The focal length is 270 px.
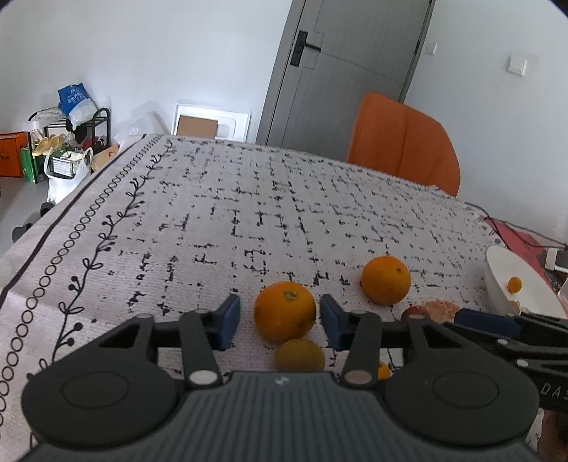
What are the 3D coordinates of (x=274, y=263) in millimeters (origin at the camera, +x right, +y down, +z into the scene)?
(-6, 20, 205)

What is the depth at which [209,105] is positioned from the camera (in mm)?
1411

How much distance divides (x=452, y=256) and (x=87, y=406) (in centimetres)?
37.6

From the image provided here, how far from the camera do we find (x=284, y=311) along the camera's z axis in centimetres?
14.4

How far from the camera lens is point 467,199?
99.6 cm

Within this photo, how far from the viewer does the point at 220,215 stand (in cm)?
24.2

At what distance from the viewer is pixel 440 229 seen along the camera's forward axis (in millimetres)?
348

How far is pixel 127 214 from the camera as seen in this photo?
211 mm

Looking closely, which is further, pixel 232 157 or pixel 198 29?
pixel 198 29

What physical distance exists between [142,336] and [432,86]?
5.673 ft

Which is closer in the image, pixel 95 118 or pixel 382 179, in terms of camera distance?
pixel 382 179

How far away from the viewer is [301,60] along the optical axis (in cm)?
129.2

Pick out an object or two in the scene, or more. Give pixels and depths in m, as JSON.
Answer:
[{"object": "orange", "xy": [285, 311], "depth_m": 0.144}, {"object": "small yellow fruit", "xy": [300, 355], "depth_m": 0.131}]

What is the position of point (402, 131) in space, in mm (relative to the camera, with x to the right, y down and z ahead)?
(375, -331, 716)

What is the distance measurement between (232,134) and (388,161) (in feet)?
3.573

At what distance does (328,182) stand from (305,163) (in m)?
0.067

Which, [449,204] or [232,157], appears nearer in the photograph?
[232,157]

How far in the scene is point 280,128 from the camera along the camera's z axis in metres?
1.547
